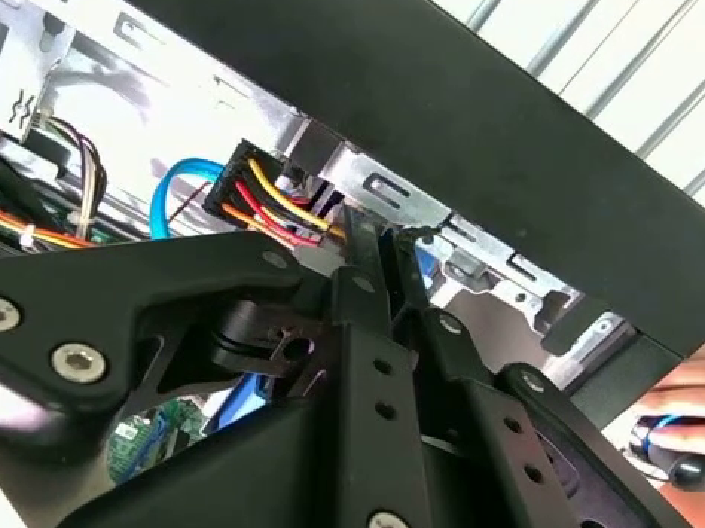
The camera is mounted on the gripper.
Between the spot at pixel column 101, row 57 and the spot at pixel column 81, row 301, which is further from where the shot was taken?
Answer:
spot at pixel column 101, row 57
Is the spot at pixel column 143, row 45 nearer than 4 inches to the camera or not?
Answer:
no
whether the spot at pixel column 27, row 152 is farther from the viewer than the spot at pixel column 26, row 460
Answer:
yes
What distance separates the spot at pixel column 78, row 308 from the camera, in inches?
Answer:
3.0
I need to know if the spot at pixel column 537, row 497 is closer than 1.9 inches to the camera.
Answer:
no
Q: distance between the spot at pixel column 537, row 497 and the spot at pixel column 26, row 460, in inches?
Answer:
2.6
What is the distance between the spot at pixel column 143, row 45 and the spot at pixel column 81, row 301, measured point to point, in inches?
Answer:
3.1
